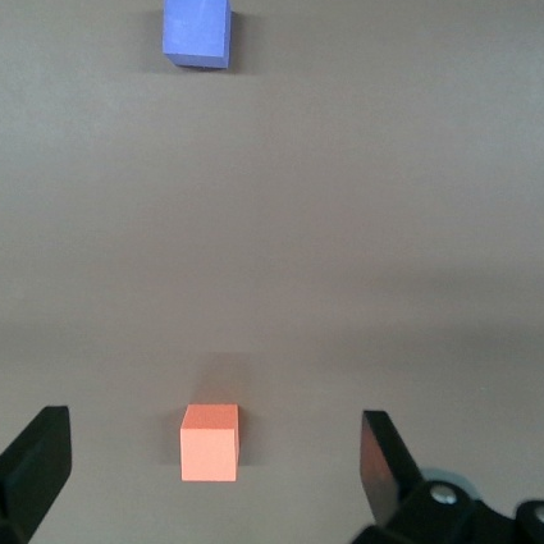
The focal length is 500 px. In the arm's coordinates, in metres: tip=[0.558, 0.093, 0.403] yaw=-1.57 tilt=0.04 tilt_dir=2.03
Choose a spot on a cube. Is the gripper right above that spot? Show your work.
Cube: pixel (211, 425)
Going straight down, the gripper lands at: (251, 244)
Gap right in the image ≈ -0.046 m
Gap up in the image ≈ -0.202 m
Image right, in the arm's axes = (cos(yaw), sin(yaw)) = (cos(-1.57), sin(-1.57)) = (0.001, -1.000)
Image up, in the arm's axes = (-sin(yaw), cos(yaw)) = (1.000, 0.001)
Move = gap right × image right + gap up × image up = -0.046 × (0.001, -1.000) + (-0.202) × (1.000, 0.001) = (-0.202, 0.046) m
Goal = tip + move = (0.558, 0.093) + (-0.202, 0.046) = (0.356, 0.139) m
Distance to move = √((-0.202)² + 0.046²) = 0.207 m
Lined up (within 0.02 m)? 0.207 ≥ 0.02, so no
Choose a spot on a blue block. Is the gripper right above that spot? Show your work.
Blue block: pixel (196, 13)
Going straight down, the gripper lands at: (251, 244)
Gap right in the image ≈ -0.050 m
Gap up in the image ≈ 0.233 m
Image right, in the arm's axes = (cos(yaw), sin(yaw)) = (cos(-1.57), sin(-1.57)) = (0.001, -1.000)
Image up, in the arm's axes = (-sin(yaw), cos(yaw)) = (1.000, 0.001)
Move = gap right × image right + gap up × image up = -0.050 × (0.001, -1.000) + 0.233 × (1.000, 0.001) = (0.233, 0.050) m
Goal = tip + move = (0.558, 0.093) + (0.233, 0.050) = (0.791, 0.143) m
Distance to move = √(0.233² + 0.050²) = 0.238 m
Lined up (within 0.02 m)? 0.238 ≥ 0.02, so no
